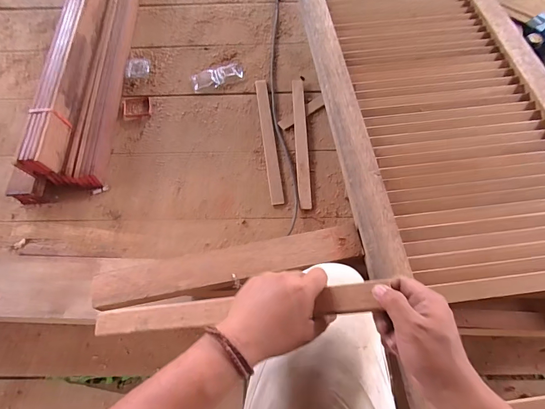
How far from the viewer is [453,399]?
30.4 cm

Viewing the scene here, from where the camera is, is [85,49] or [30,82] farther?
[30,82]

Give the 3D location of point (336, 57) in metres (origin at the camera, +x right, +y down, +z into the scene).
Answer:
(0.147, -0.338, 0.780)

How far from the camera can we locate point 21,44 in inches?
42.17

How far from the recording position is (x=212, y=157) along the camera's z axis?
2.873 feet

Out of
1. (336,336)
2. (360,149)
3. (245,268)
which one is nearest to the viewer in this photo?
(336,336)

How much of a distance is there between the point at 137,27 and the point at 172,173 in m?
0.57

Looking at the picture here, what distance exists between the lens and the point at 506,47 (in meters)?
0.80

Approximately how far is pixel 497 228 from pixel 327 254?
304 mm

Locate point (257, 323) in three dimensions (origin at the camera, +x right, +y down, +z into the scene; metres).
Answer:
(-0.016, 0.121, 0.342)

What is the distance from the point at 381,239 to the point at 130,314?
40.2cm

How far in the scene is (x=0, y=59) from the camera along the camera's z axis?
41.40 inches

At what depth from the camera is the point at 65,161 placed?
0.79 meters

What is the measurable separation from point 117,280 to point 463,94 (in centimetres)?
79.5

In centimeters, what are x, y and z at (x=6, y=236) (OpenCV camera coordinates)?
(-62.5, 7.6, 79.4)

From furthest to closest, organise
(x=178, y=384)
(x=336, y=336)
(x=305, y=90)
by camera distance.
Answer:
(x=305, y=90), (x=336, y=336), (x=178, y=384)

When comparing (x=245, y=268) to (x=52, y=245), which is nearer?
(x=245, y=268)

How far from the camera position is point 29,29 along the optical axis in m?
1.11

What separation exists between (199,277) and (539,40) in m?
1.04

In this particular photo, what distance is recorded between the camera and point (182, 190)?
839mm

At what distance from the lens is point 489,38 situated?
82.0 centimetres

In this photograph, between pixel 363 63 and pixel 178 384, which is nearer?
pixel 178 384

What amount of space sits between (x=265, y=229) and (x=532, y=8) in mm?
1140
